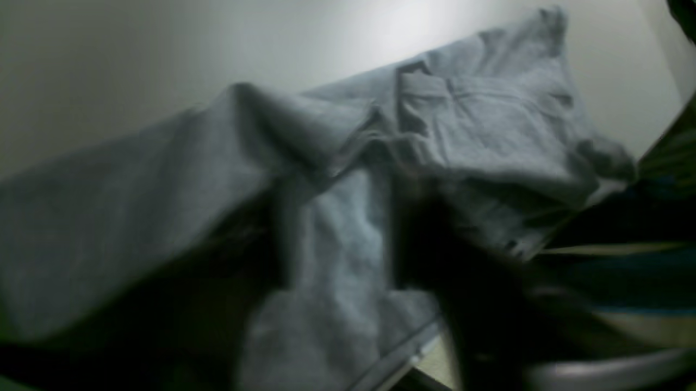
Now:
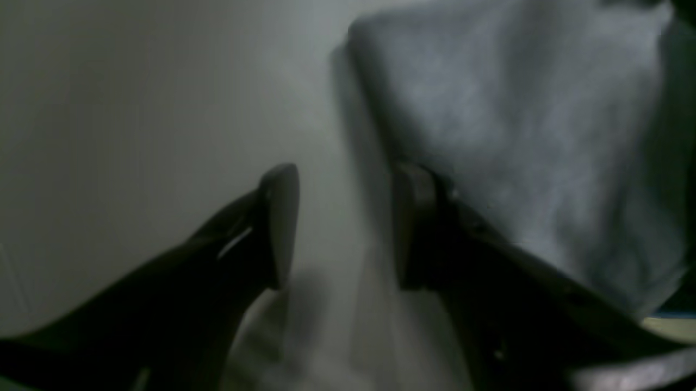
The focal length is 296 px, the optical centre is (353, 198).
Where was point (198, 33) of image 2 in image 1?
[28, 121]
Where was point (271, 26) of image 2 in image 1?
[106, 112]
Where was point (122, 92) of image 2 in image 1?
out of view
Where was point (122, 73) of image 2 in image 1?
out of view
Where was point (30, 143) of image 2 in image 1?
out of view
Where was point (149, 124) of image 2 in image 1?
out of view
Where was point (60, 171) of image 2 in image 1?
out of view
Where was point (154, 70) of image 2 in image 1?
out of view
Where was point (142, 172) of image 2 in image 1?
out of view
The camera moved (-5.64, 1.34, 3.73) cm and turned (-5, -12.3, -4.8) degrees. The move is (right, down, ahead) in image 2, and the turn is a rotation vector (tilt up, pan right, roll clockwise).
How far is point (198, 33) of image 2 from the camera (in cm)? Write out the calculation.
Match in image 1: (28, 121)
Lens distortion: too large to triangulate
Estimated depth ≈ 14.7 cm
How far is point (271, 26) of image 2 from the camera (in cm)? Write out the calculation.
Match in image 1: (106, 112)
Lens distortion: small
With the camera's turn undone = (106, 112) rotated by (5, 12.3, 4.8) degrees = (201, 81)
Shift in x = 201 - 271 = -70 px
Pixels from centre = 201 - 353 = -152 px
Depth = (focal length · move right - pixels from centre · move ahead) / shift = (296 · (-5.64) - (-152) · 3.73) / (-70) = (-1669.44 - (-566.96)) / (-70) = -1102.48 / (-70) = 15.7 cm
